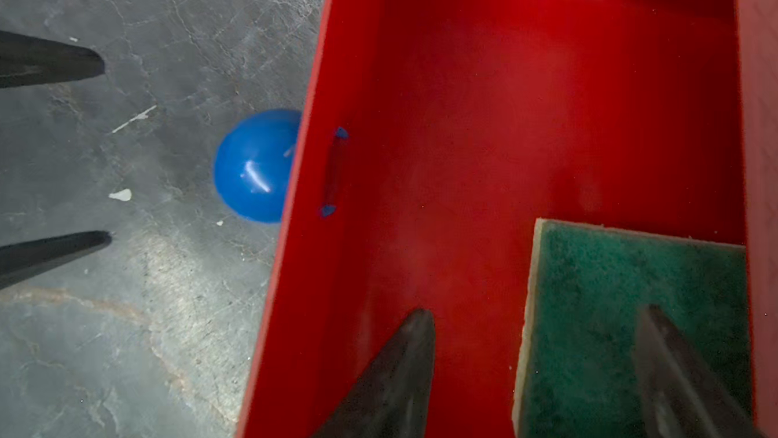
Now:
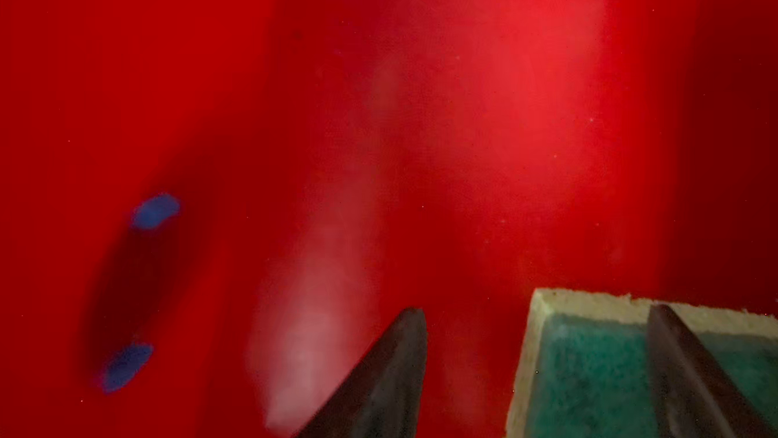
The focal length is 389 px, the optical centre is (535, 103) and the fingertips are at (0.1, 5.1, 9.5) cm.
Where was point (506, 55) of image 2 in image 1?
[511, 75]
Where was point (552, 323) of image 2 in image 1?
[547, 224]
